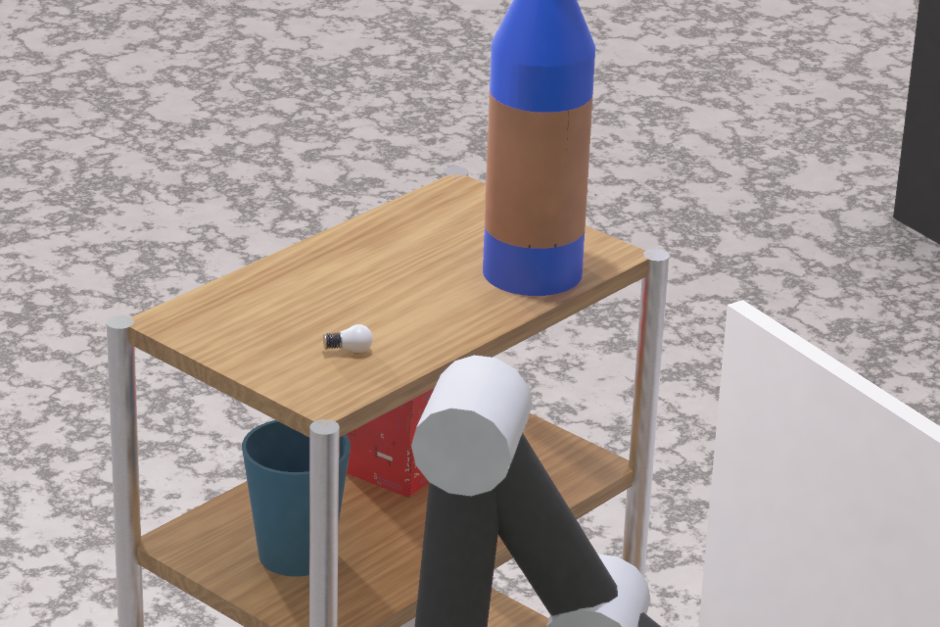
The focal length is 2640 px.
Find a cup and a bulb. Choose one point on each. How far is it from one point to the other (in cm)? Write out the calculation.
Cup: pixel (283, 494), depth ≈ 193.3 cm
Bulb: pixel (350, 339), depth ≈ 188.0 cm
Gap across the image ≈ 12.5 cm
Depth gap = 193.3 - 188.0 = 5.3 cm
Straight-line distance = √(gap across the image² + depth gap²) = √(12.5² + 5.3²) = 13.6 cm
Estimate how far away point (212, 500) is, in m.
2.07
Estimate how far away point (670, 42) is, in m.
5.83
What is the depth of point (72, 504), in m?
4.11
